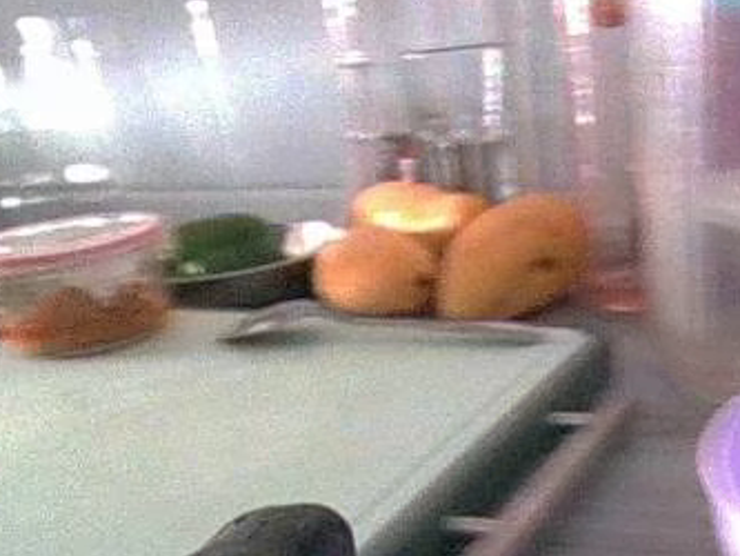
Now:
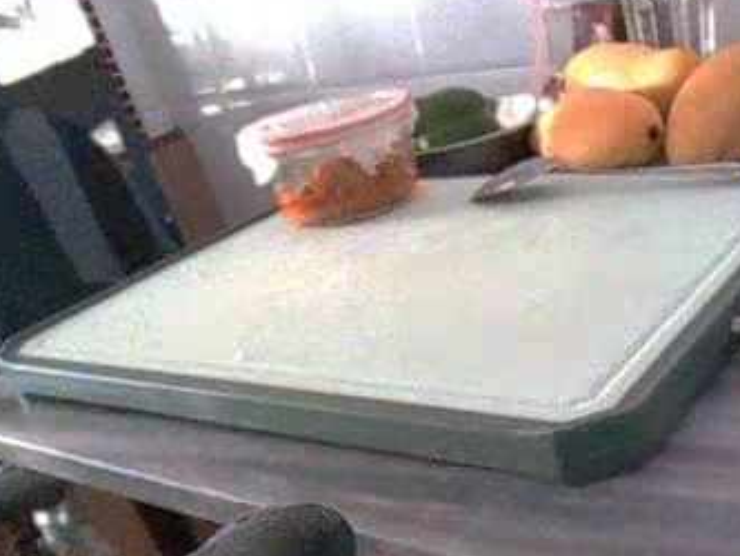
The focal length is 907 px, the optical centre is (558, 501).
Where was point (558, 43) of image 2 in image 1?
[365, 172]
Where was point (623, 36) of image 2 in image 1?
[421, 174]
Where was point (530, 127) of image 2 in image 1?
[311, 261]
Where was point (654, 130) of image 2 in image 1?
[425, 278]
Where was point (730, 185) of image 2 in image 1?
[488, 348]
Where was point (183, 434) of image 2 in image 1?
out of view
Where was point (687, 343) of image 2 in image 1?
[382, 552]
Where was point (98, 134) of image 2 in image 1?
out of view
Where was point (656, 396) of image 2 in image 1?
out of view
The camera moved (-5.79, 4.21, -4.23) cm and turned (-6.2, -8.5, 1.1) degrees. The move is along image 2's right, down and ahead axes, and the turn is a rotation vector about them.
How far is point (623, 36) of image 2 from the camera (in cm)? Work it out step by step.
Match in image 1: (421, 174)
Lens distortion: small
Corrected for the turn = (421, 174) rotated by (6.2, 8.5, -1.1) degrees = (546, 64)
Shift in x = 546 - 623 = -77 px
Pixels from centre = 546 - 558 = -12 px
Depth = (focal length * move right - pixels from centre * move ahead) / shift = (907 * (-5.79) - (-12) * (-4.23)) / (-77) = (-5251.53 - 50.76) / (-77) = -5302.29 / (-77) = 68.9 cm
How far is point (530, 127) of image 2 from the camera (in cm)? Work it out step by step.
Match in image 1: (311, 261)
Lens distortion: small
Corrected for the turn = (311, 261) rotated by (6.2, 8.5, -1.1) degrees = (440, 165)
Shift in x = 440 - 530 = -90 px
Pixels from centre = 440 - 558 = -118 px
Depth = (focal length * move right - pixels from centre * move ahead) / shift = (907 * (-5.79) - (-118) * (-4.23)) / (-90) = (-5251.53 - 499.14) / (-90) = -5750.67 / (-90) = 63.9 cm
